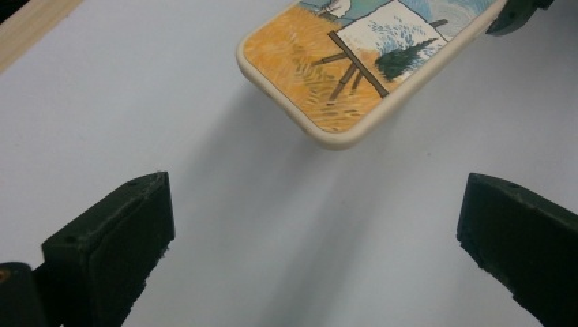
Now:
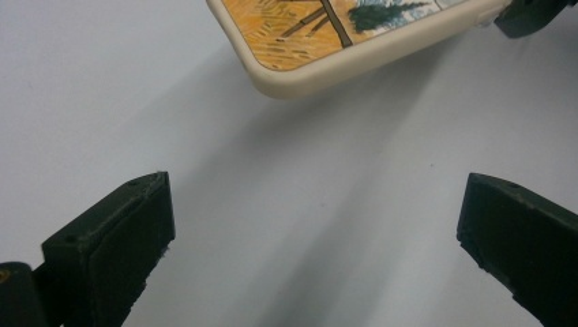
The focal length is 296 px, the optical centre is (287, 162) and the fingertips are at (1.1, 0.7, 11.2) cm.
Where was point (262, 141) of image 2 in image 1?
[279, 153]
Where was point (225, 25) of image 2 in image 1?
[275, 97]
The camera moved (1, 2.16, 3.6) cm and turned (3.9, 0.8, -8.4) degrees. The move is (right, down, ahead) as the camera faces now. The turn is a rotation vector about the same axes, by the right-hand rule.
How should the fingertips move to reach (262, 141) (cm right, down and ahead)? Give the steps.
Match in image 1: (279, 153)
Lens distortion: small
Corrected for the turn = (279, 153) rotated by (-3.9, -0.8, 8.4) degrees = (275, 172)
Shift in y = 172 - 141 = 31 px
Pixels from centre = 172 - 162 = 10 px
Depth = (focal length * move down - pixels from centre * move ahead) / shift = (296 * 2.16 - 10 * 3.6) / 31 = (639.36 - 36) / 31 = 603.36 / 31 = 19.5 cm
Right of the camera = (x - centre x) * depth / focal length = (262 - 287) * 19.5 / 296 = -1.6 cm
Down from the camera = (y - centre y) * depth / focal length = (141 - 162) * 19.5 / 296 = -1.4 cm
From the fingertips = (right, down, depth) - fingertips = (-1.6, -1.4, 19.5) - (1.1, 0.7, 11.2) = (-2.7, -2.1, 8.3) cm
Would the fingertips close on that exact spot? no
